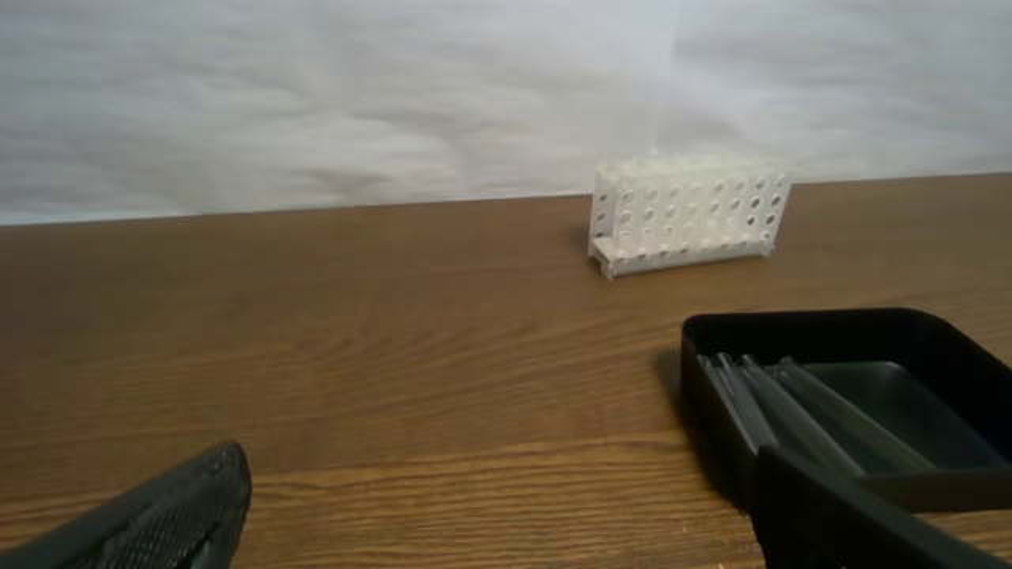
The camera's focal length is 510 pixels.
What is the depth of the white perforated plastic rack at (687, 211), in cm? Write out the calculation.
Real size ≈ 18.1 cm
Edge pixels: (591, 222), (786, 194)
Size in pixels = √((786 − 591)² + (222 − 194)²) = 197 px
Depth = focal length × real size / size in pixels = 510 × 18.1 / 197 = 46.9 cm
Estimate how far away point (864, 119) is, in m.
0.64
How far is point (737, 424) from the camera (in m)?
0.27
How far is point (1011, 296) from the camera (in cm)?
44.8
